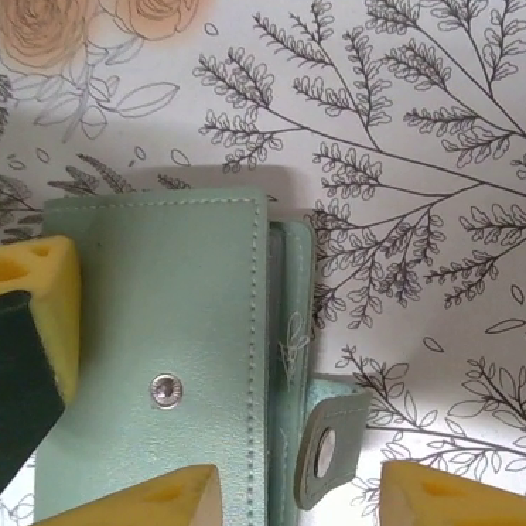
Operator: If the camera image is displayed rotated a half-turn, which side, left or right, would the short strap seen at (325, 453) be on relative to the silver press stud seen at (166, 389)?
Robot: left
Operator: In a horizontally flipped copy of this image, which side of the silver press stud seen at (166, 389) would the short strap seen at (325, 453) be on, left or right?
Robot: left
